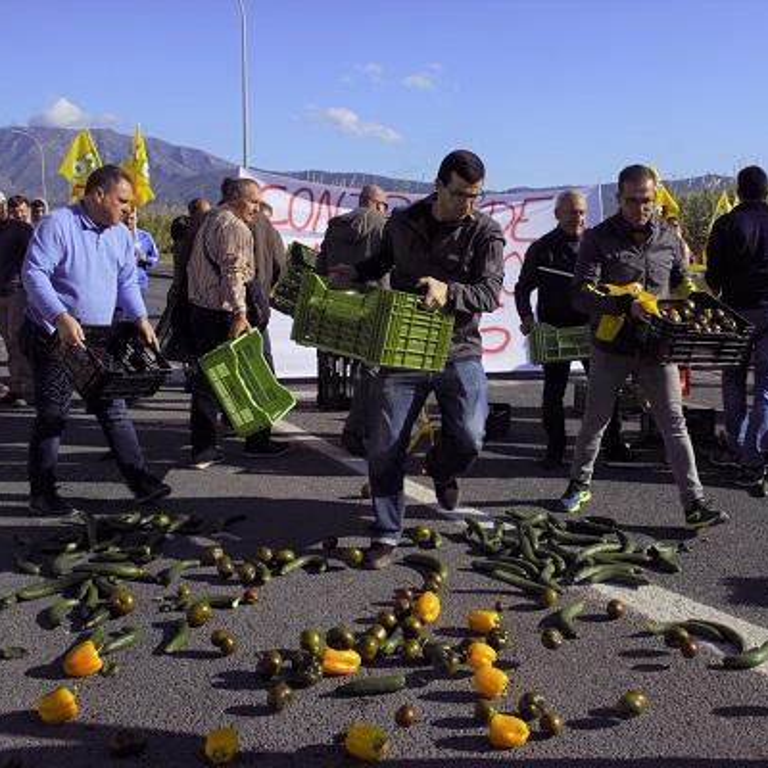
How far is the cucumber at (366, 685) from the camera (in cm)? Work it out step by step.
Edges: (336, 688), (406, 682)
Physical size: about 27.9 cm
Apparent size = sqrt((406 - 336)^2 + (688 - 682)^2) = 70 px
Focal length: about 1010 px
Distance = focal length * physical size / apparent size = 1010 * 27.9 / 70 = 402.6 cm
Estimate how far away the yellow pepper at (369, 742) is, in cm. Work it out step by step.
Edges: (342, 742), (389, 742)
Physical size: about 16.4 cm
Apparent size = 389 - 342 = 47 px
Distance = focal length * physical size / apparent size = 1010 * 16.4 / 47 = 352.4 cm
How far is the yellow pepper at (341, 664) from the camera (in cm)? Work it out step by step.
Edges: (321, 662), (361, 662)
Physical size: about 16.6 cm
Apparent size = 361 - 321 = 40 px
Distance = focal length * physical size / apparent size = 1010 * 16.6 / 40 = 419.1 cm
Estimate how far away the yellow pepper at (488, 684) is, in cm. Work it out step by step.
Edges: (472, 682), (509, 682)
Physical size: about 14.7 cm
Apparent size = 509 - 472 = 37 px
Distance = focal length * physical size / apparent size = 1010 * 14.7 / 37 = 401.3 cm
